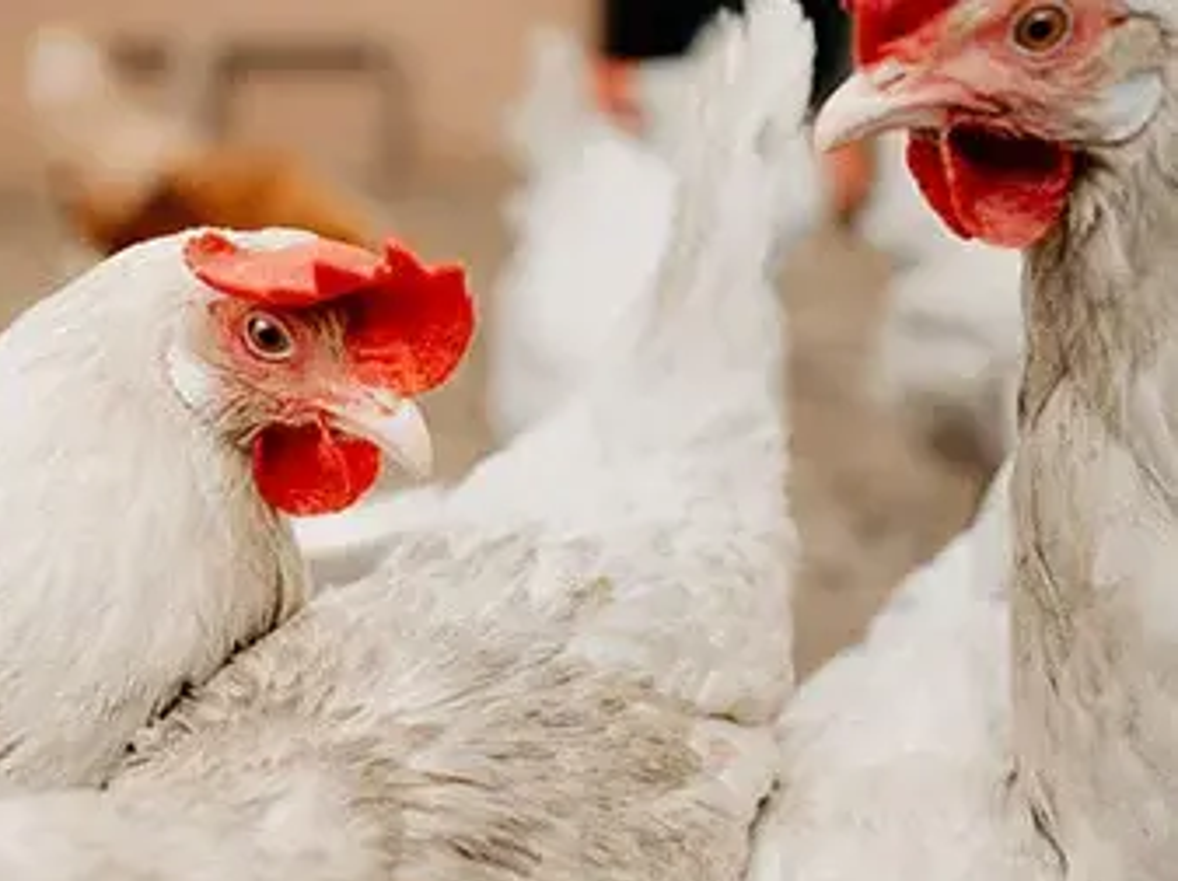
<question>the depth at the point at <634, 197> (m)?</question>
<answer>2.476</answer>
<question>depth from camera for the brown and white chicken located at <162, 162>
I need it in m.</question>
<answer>2.904</answer>
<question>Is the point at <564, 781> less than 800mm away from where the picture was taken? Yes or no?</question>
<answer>no</answer>
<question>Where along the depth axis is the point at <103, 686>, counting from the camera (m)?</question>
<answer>1.604</answer>
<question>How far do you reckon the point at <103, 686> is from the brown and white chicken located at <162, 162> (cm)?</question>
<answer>135.4</answer>
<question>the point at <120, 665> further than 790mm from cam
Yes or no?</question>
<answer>yes</answer>
